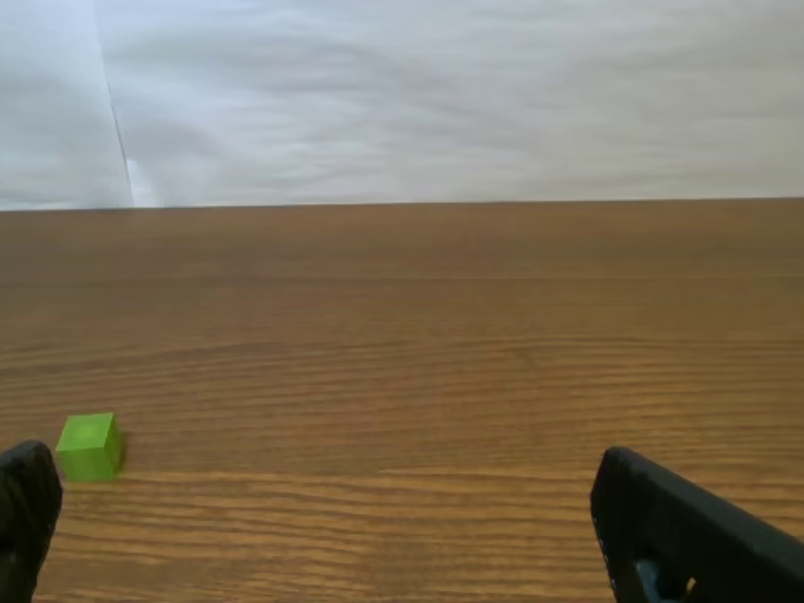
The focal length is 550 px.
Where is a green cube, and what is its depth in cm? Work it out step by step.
Location: (89, 448)
Edge pixels: (85, 416), (92, 481)
Span in pixels = sqrt((92 - 85)^2 + (481 - 416)^2) = 65 px
Real span: about 3.6 cm
Distance = focal length * real span / span in pixels = 550 * 3.6 / 65 = 30.5 cm
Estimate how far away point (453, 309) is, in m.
0.45
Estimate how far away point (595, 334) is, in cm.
41.6
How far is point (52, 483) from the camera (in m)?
0.10
